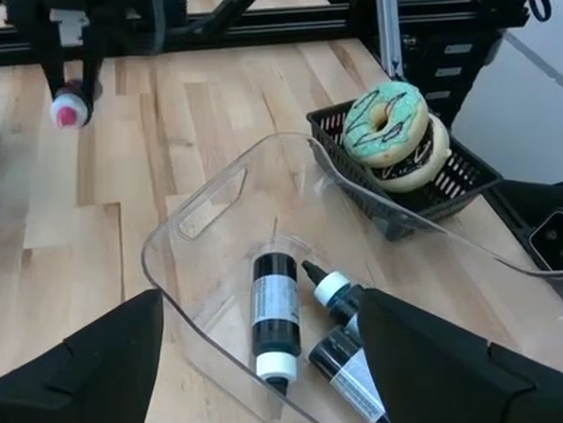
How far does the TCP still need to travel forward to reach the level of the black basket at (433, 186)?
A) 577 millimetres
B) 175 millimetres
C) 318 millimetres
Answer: C) 318 millimetres
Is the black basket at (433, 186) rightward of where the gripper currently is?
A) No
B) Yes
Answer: B) Yes
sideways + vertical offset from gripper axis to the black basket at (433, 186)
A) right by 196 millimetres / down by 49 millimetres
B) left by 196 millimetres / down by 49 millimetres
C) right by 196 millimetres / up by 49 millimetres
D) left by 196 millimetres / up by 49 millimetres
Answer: A) right by 196 millimetres / down by 49 millimetres
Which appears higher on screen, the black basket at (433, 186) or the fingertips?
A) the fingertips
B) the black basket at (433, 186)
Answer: B) the black basket at (433, 186)
